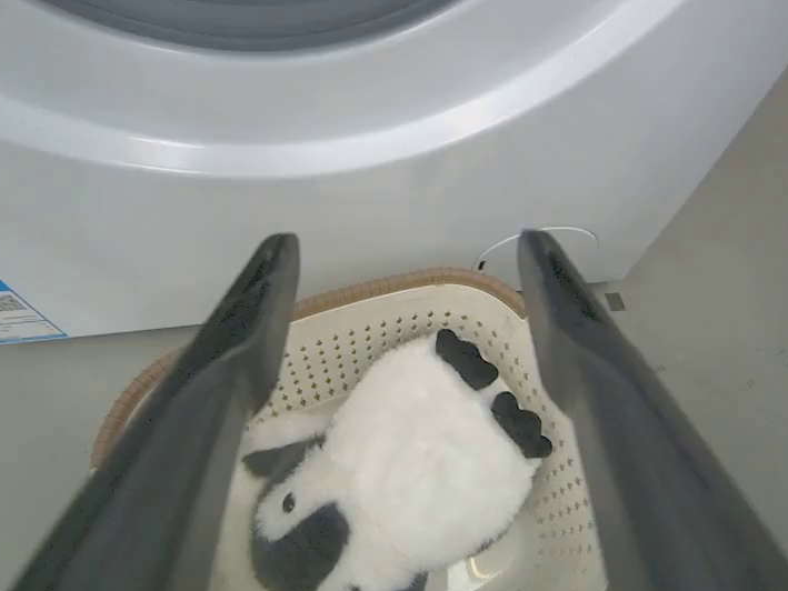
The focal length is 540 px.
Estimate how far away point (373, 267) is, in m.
0.452
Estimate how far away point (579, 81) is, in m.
0.309
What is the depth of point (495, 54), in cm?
31.1
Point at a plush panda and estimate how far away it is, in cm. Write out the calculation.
Position in the image: (399, 477)
Opposite edges: (264, 587), (500, 383)
Apparent span = √((500 - 264)² + (587 - 383)²) = 312 px
Actual span ≈ 20.4 cm
Distance from the camera = focal length × actual span / apparent span = 540 × 20.4 / 312 = 35.3 cm
